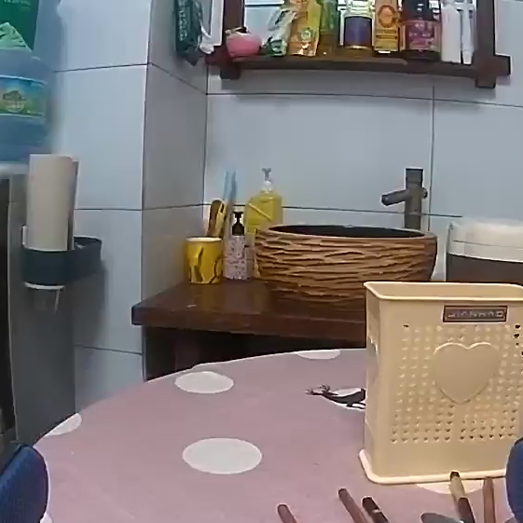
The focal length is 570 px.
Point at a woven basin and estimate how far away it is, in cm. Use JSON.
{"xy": [346, 259], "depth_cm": 102.8}
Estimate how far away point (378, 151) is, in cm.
140.8
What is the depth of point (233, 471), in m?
0.450
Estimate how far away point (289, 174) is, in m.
1.454
